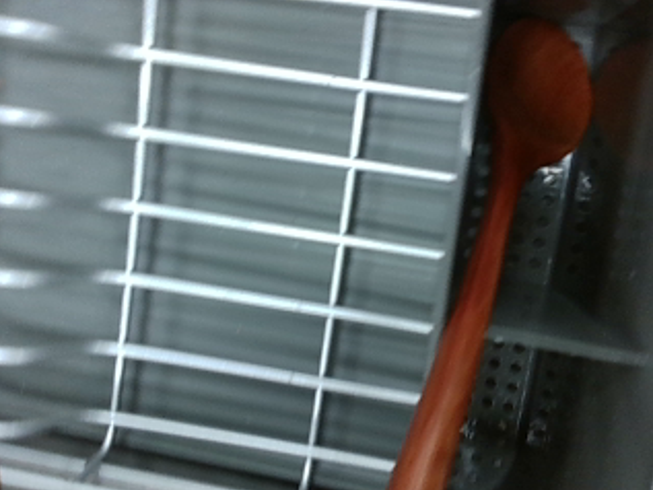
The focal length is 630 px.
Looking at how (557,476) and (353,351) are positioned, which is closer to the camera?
(557,476)

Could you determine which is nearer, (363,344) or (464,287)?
(464,287)

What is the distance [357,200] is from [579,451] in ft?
0.41

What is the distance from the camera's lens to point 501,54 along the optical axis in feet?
0.70

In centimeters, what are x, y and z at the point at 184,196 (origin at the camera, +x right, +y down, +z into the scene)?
(-6.0, -2.1, 26.9)

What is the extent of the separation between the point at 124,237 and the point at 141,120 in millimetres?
54

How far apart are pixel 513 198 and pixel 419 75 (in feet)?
0.31

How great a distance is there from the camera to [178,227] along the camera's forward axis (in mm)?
272

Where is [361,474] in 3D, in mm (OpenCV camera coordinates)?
(15, 98, 270)

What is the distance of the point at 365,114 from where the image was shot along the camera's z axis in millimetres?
253

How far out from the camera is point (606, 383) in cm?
17.3

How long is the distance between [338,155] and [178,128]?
0.226 ft

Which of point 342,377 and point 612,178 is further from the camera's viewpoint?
point 342,377

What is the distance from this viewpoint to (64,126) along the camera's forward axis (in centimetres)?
27.3

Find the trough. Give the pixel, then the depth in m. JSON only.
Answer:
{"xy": [551, 266], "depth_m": 0.235}

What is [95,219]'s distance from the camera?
0.912 feet

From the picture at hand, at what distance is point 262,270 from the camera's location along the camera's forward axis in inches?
10.63

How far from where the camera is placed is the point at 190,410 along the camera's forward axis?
28.2 centimetres
